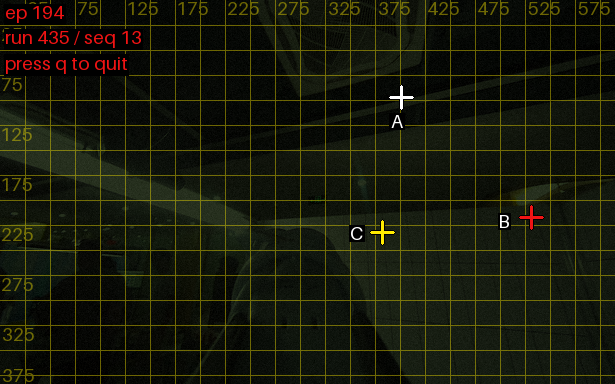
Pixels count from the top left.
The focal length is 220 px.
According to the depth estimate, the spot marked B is sixty-nine centimetres from the camera.
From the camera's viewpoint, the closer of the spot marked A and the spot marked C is the spot marked C.
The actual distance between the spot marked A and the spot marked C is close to one hundred thirty centimetres.
